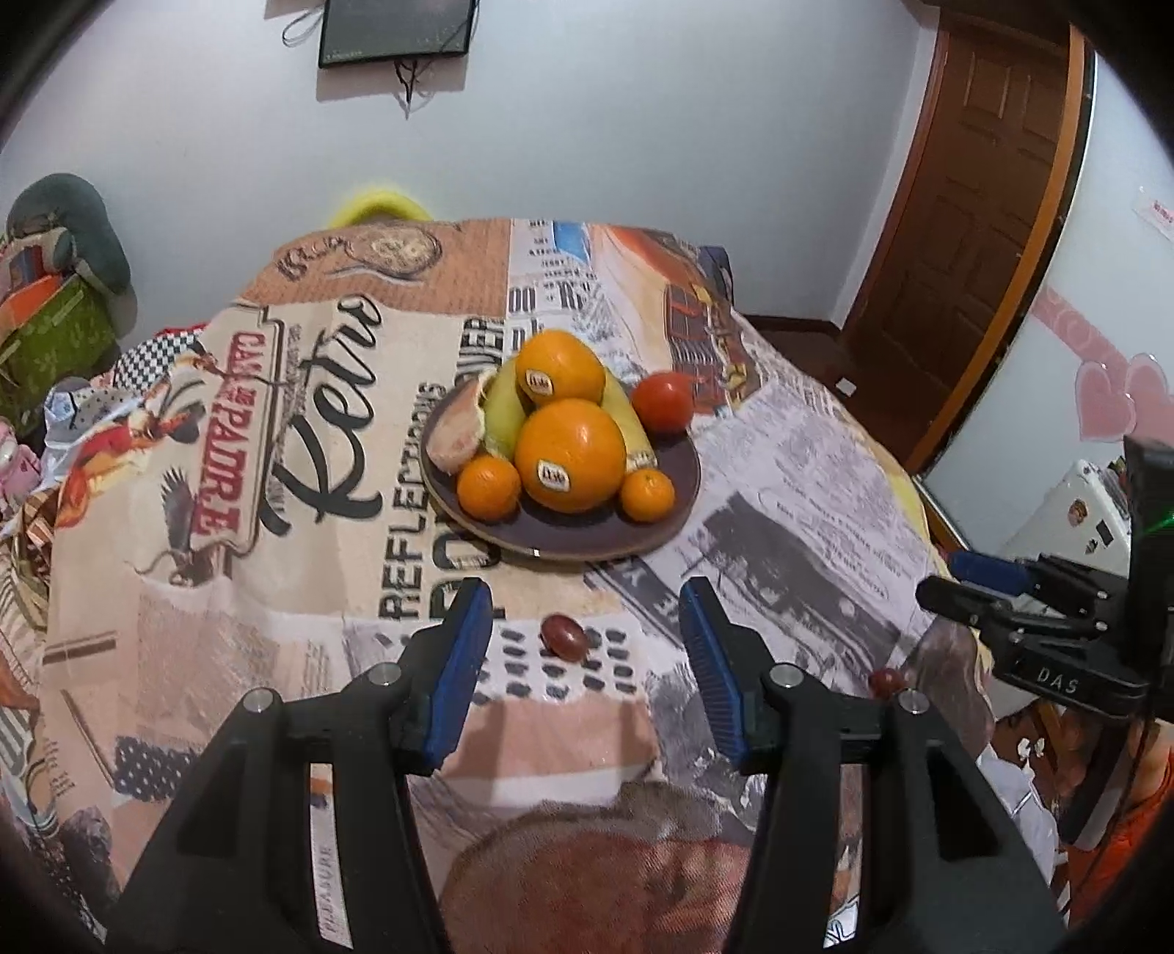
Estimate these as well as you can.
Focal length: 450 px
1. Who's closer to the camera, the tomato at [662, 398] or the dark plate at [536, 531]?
dark plate
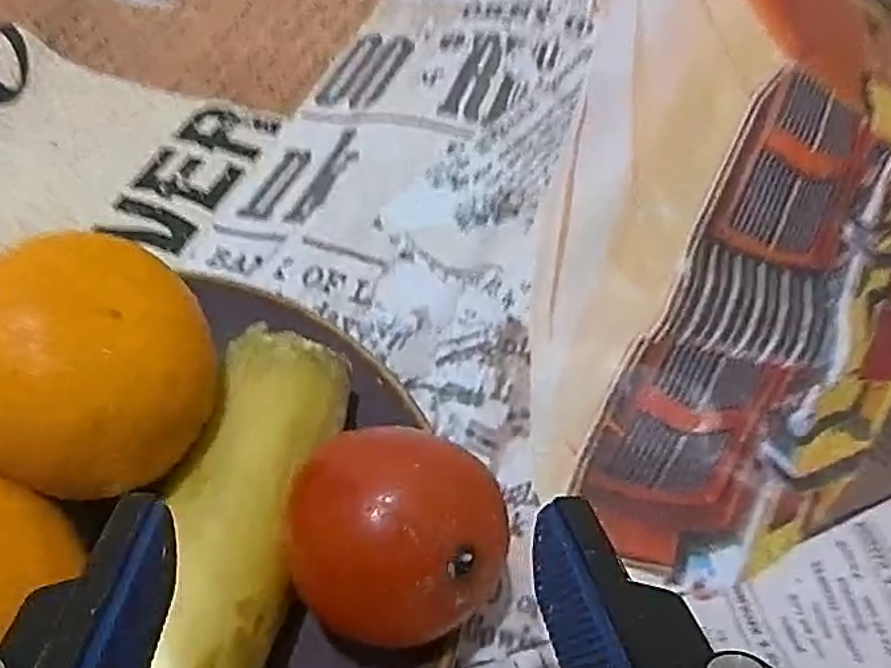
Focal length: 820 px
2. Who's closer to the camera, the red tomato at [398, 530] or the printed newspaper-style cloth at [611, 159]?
red tomato
